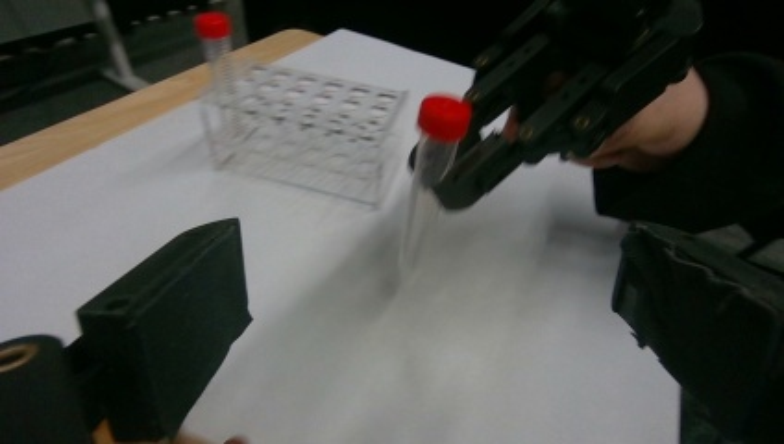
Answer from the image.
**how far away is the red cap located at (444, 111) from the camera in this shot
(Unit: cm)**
It's about 16.1 cm away.

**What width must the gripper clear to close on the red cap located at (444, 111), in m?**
It's about 0.020 m across.

